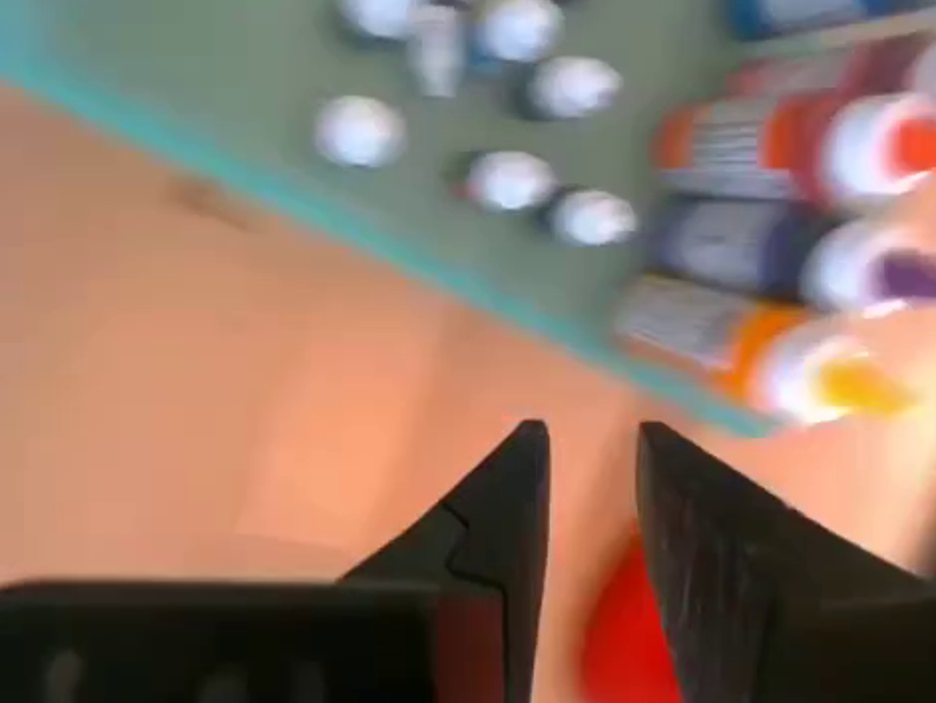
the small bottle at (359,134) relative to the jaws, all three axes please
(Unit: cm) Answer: 6.4 to the left, then 4.8 up, then 11.3 forward
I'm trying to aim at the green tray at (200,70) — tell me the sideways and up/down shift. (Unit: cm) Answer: 10.3 to the left, then 6.6 up
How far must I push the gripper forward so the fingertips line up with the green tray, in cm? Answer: 9.9
